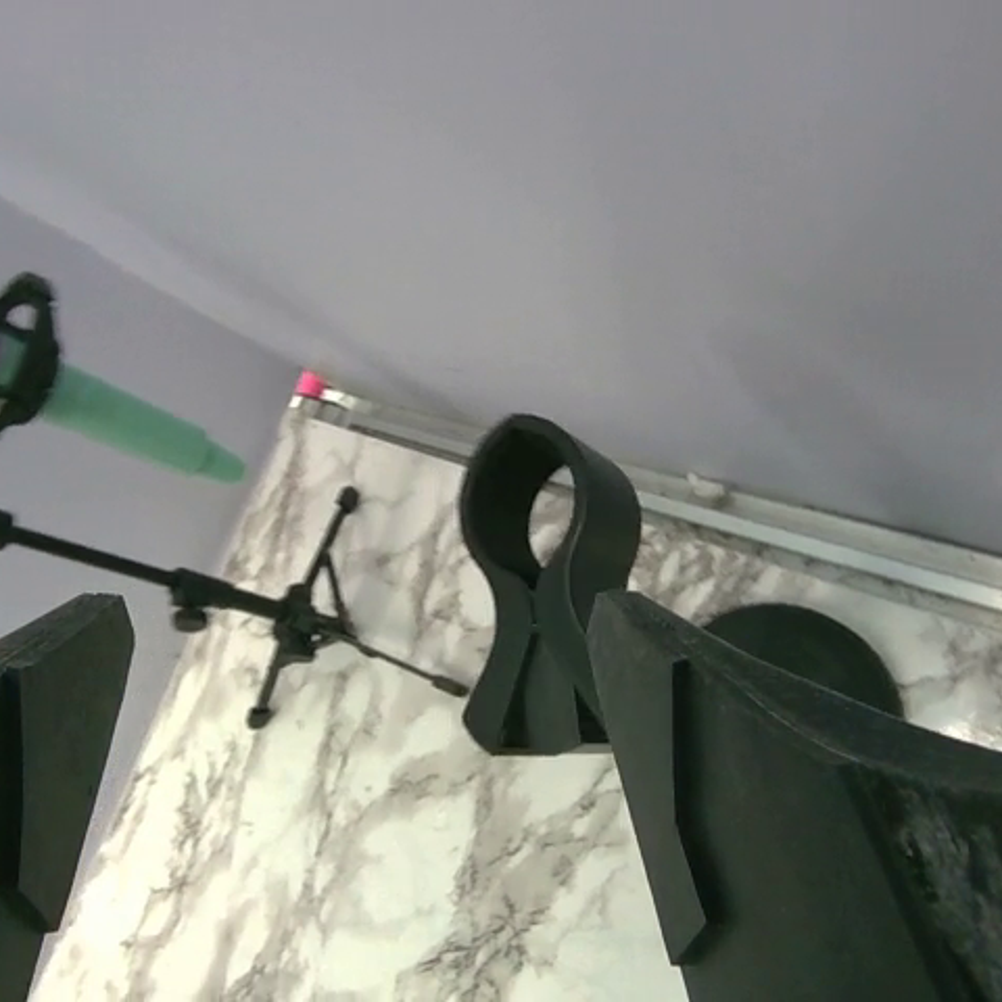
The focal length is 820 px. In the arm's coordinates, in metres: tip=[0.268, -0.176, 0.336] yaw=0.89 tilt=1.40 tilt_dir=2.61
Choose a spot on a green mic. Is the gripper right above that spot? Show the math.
Green mic: at (115, 412)
Spot straight below the gripper: (851, 790)
Gap right in the picture: about -0.268 m
Gap up in the picture: about 0.204 m
Picture right, in the arm's axes = (cos(yaw), sin(yaw)) = (cos(0.89), sin(0.89)) = (0.629, 0.777)
Picture up, in the arm's axes = (-sin(yaw), cos(yaw)) = (-0.777, 0.629)
Move = gap right * picture right + gap up * picture up = -0.268 * (0.629, 0.777) + 0.204 * (-0.777, 0.629) = (-0.327, -0.080) m
Target = tip + move = (0.268, -0.176) + (-0.327, -0.080) = (-0.059, -0.256) m
Length of the move = sqrt((-0.327)^2 + (-0.080)^2) = 0.337 m
Lined up (within 0.02 m)? 0.337 >= 0.02, so no
